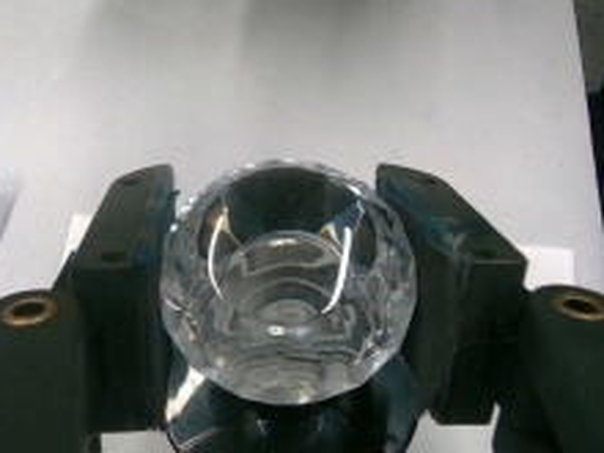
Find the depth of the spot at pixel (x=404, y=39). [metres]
It's roughly 0.218 m from the lens.
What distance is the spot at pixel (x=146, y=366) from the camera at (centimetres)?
Roughly 8.3 cm.
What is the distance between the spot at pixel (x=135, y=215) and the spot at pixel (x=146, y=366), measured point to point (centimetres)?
It's about 2.4 cm.
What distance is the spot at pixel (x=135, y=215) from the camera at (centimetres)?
Depth: 9.2 cm.
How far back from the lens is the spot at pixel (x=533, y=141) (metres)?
The depth is 0.195 m.
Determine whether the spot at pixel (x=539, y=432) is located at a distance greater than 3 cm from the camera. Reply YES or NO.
YES.
